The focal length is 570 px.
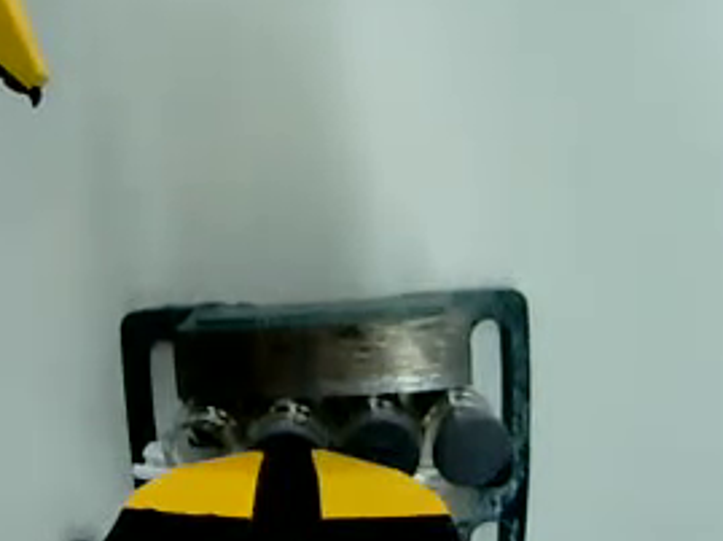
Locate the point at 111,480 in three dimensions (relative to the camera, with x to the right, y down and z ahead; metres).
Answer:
(-0.089, 0.082, 0.189)

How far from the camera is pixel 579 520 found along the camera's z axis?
20.1 centimetres

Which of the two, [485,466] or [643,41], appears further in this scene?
[643,41]

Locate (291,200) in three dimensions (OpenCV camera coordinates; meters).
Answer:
(-0.024, -0.024, 0.192)

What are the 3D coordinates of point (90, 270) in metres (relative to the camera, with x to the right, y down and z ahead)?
(-0.096, 0.002, 0.188)

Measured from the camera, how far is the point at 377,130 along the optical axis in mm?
194

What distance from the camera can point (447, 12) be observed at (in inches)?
7.69

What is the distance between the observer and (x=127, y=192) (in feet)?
0.619

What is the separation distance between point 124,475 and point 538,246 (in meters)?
0.171

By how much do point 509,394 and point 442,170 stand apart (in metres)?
0.081

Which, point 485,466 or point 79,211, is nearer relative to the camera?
point 485,466

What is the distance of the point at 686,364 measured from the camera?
0.203 metres

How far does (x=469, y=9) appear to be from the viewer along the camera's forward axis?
196 mm

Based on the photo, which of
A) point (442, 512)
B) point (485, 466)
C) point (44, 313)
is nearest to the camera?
point (442, 512)

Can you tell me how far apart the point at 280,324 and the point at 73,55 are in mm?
135

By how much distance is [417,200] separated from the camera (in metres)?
0.195

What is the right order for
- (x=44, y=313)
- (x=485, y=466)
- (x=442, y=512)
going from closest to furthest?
(x=442, y=512) → (x=485, y=466) → (x=44, y=313)

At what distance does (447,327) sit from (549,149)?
88mm

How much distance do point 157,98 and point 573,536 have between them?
23.4 centimetres

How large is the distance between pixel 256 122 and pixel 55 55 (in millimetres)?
87

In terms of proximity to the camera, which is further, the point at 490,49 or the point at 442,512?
the point at 490,49

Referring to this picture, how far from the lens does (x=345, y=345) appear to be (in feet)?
0.485

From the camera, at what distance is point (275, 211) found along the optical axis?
192 mm
